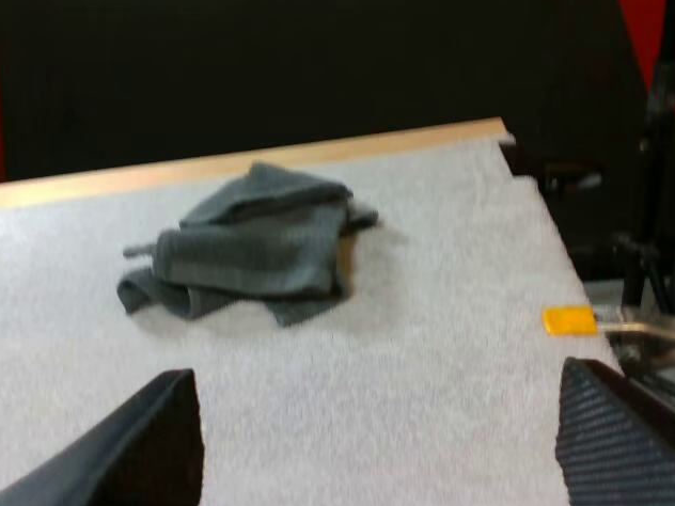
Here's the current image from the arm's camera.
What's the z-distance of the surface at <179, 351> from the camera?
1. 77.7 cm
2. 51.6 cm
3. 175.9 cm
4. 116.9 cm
2.
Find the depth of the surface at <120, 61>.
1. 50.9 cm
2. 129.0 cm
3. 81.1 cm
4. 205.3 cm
2.
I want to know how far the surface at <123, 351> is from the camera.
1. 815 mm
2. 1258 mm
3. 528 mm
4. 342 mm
3.
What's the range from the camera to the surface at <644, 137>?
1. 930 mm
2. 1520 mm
1.
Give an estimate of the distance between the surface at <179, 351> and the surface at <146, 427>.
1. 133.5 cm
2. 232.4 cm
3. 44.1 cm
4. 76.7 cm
3.
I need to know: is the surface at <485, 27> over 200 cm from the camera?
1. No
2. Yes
1.
